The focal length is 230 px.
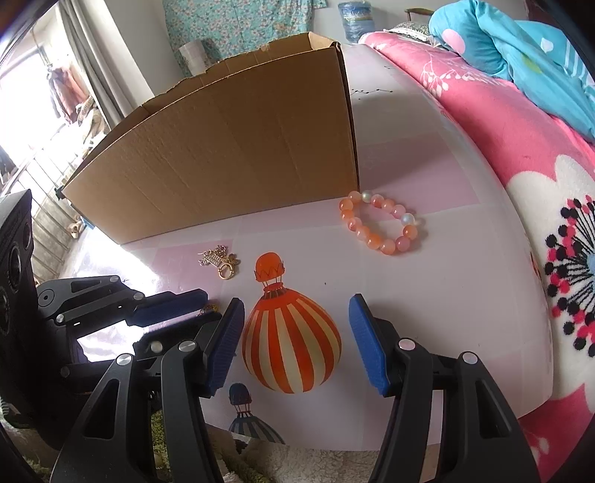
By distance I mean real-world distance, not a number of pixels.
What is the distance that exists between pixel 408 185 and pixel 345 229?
63 mm

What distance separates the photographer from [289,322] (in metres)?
0.131

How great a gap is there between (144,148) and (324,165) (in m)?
0.128

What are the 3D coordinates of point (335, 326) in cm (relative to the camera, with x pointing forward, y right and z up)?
(12.2, 2.3, -4.5)

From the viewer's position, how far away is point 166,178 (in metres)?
0.150

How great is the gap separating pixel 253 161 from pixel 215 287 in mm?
94

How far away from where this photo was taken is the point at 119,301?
10.4cm

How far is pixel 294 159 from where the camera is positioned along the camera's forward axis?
14.2cm

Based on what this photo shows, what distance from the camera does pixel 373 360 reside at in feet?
0.249

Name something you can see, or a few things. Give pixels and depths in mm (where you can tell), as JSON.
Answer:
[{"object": "pink floral quilt", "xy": [539, 156]}, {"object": "cardboard box", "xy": [231, 156], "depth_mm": 138}, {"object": "pink mat", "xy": [428, 156], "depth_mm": 165}, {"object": "orange bead bracelet", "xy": [381, 225]}]

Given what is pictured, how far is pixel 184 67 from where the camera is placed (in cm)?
137.2

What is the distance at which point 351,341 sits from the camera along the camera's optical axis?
11.5 centimetres

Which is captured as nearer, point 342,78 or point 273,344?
point 342,78

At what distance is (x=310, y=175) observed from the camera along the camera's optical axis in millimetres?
154

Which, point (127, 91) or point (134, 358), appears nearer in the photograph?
point (134, 358)

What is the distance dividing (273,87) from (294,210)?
9.8cm

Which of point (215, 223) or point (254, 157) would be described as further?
point (215, 223)

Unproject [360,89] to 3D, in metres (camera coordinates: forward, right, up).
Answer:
(0.279, 0.100, 0.239)
